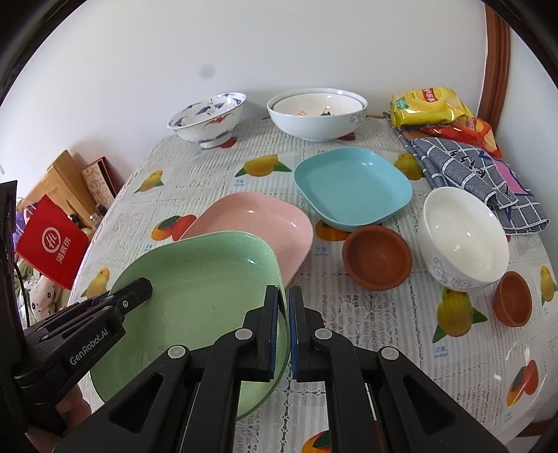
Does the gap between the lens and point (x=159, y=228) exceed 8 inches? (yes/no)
Yes
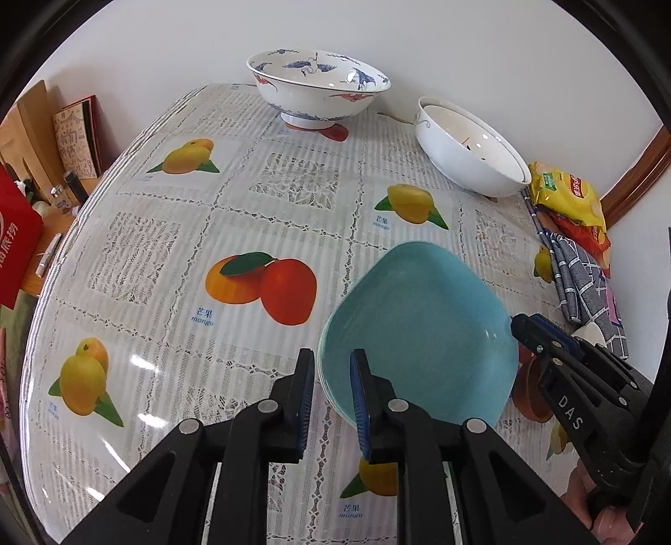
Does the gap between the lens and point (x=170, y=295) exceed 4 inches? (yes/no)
Yes
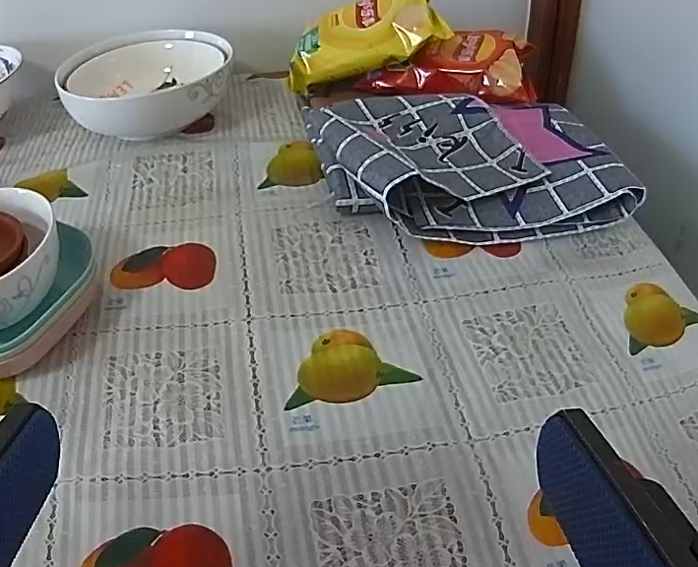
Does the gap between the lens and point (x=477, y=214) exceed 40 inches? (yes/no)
No
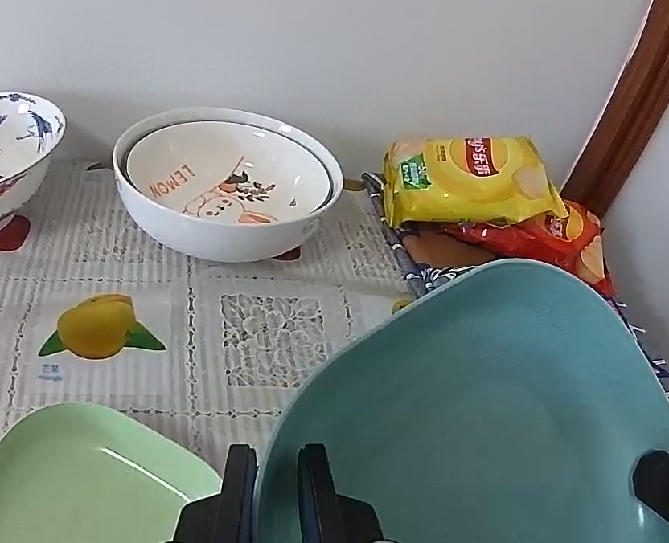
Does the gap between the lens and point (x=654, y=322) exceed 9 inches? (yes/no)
Yes
